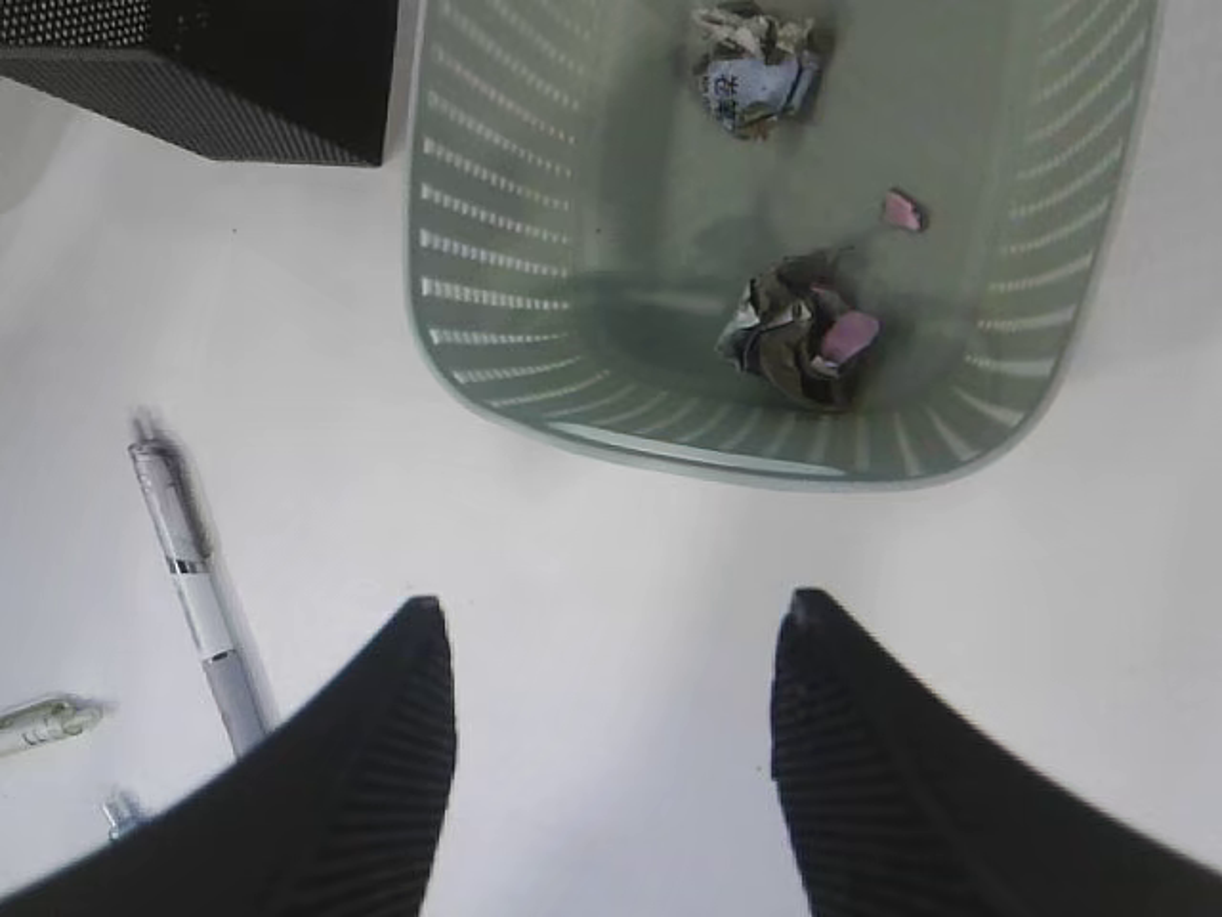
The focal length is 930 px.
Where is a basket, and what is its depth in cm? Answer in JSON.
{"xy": [764, 449], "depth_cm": 22.7}
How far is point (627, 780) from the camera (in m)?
0.304
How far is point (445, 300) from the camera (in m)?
0.235
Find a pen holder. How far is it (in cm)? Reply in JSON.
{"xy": [210, 65], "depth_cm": 24.3}
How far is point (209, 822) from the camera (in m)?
0.071
